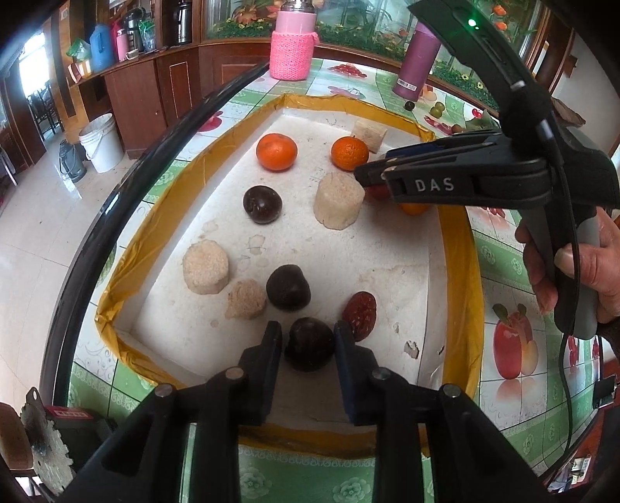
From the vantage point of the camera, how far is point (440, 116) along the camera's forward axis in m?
0.359

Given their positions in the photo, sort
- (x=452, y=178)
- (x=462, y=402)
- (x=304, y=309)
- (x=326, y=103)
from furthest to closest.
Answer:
(x=326, y=103) → (x=304, y=309) → (x=452, y=178) → (x=462, y=402)

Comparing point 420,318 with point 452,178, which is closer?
point 452,178

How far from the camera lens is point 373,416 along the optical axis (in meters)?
0.062

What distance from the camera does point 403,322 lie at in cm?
14.2

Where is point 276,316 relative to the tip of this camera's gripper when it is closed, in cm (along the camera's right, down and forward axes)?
(-1.7, -0.6, 0.4)

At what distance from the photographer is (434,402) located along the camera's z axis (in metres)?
0.062

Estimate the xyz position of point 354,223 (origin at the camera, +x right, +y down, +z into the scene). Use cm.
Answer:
(3.7, -3.3, 17.9)

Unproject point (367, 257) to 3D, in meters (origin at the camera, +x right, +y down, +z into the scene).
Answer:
(0.043, -0.006, 0.164)

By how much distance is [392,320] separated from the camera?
142mm

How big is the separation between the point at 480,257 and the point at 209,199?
0.823 feet

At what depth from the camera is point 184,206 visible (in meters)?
0.141

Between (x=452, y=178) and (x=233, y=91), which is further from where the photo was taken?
(x=233, y=91)

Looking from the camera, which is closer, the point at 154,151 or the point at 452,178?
the point at 452,178

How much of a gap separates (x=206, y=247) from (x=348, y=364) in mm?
100

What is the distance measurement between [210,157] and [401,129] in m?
0.209

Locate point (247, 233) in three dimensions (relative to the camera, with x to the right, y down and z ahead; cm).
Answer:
(-4.1, -2.3, 16.0)

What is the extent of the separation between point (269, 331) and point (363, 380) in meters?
0.049

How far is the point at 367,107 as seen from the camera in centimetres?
21.8

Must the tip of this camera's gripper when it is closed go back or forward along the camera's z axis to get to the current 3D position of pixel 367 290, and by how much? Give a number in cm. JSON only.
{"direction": "forward", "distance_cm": 2.1}

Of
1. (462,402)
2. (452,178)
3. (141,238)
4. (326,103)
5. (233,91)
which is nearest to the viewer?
(462,402)

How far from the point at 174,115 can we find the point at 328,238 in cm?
145.8

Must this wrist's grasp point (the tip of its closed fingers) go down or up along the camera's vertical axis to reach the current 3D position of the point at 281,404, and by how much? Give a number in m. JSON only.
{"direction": "down", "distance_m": 0.037}

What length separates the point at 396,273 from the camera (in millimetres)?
161

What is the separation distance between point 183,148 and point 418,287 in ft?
0.829

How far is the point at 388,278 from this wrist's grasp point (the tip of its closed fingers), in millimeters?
68

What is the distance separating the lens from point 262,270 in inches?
5.84
